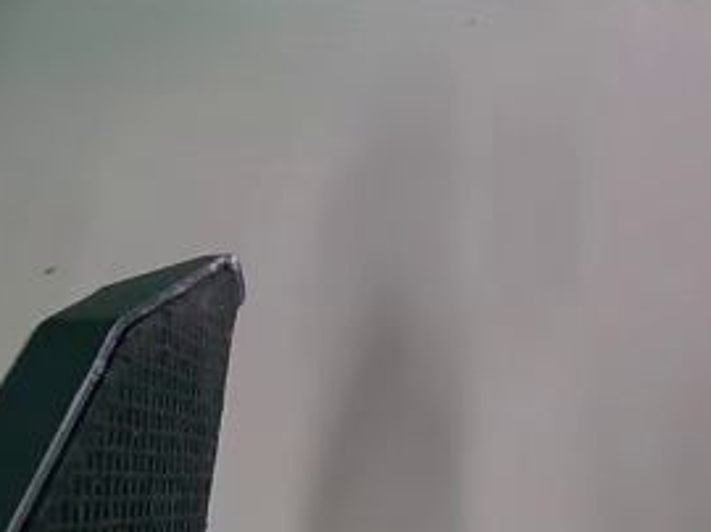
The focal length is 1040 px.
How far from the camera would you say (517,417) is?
0.460 ft

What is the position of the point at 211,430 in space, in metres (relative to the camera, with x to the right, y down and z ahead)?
(-0.012, 0.014, 0.093)

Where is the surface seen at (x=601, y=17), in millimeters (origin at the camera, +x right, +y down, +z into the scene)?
(42, -42, 172)

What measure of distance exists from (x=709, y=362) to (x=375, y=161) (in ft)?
0.186

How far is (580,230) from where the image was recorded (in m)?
0.153

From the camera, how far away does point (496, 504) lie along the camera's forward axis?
135 mm

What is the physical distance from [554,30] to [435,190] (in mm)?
38

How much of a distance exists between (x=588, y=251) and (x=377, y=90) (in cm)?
4.1

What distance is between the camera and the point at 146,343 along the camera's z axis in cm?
8.0

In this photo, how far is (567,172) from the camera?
0.517 feet

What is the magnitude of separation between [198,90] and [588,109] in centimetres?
6.1

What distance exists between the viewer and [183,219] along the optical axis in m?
0.149

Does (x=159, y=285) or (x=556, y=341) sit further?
(x=556, y=341)

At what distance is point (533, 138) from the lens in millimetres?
160

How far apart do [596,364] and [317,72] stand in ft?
0.203

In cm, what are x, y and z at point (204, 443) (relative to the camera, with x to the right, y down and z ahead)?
(-1.3, 1.5, 9.0)

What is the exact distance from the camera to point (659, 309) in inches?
5.84

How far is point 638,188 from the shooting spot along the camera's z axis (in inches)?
6.19

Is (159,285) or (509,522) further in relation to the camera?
(509,522)
